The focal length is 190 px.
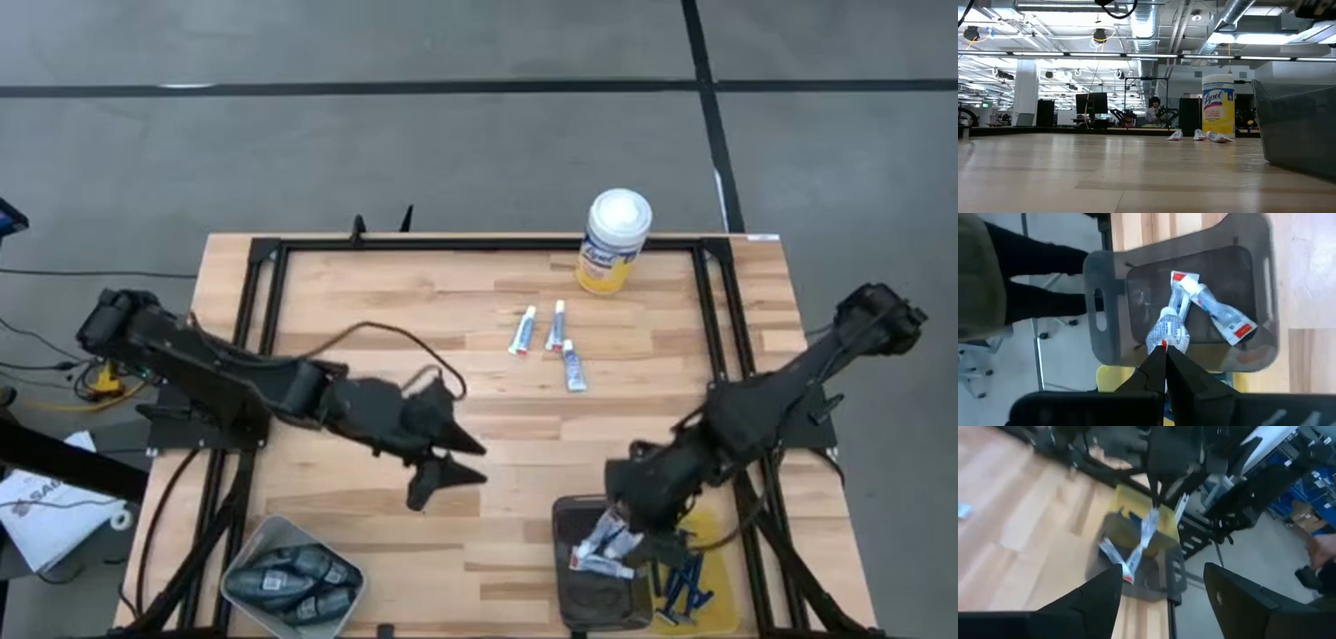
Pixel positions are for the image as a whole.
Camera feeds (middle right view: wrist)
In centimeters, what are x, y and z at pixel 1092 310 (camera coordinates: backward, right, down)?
(-24.5, -7.0, -1.2)

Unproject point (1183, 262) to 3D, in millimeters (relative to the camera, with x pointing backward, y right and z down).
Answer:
(-263, 49, -79)

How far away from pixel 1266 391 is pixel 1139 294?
0.693 ft

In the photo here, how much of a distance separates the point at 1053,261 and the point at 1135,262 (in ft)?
2.044

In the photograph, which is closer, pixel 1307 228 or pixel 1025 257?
pixel 1307 228

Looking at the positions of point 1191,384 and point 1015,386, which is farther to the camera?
point 1015,386

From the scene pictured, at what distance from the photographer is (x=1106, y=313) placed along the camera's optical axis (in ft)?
0.876

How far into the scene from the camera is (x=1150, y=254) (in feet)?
0.868

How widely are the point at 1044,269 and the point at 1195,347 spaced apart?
2.352 feet

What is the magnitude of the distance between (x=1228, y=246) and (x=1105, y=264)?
15.4 centimetres

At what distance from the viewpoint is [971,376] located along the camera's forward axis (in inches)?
94.19

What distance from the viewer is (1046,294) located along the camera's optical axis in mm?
766

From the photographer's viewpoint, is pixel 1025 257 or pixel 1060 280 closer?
pixel 1025 257

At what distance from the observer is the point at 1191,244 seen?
245 millimetres

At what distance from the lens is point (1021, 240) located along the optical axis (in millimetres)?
651

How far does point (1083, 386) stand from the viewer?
1.527 metres

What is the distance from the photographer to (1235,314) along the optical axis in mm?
223
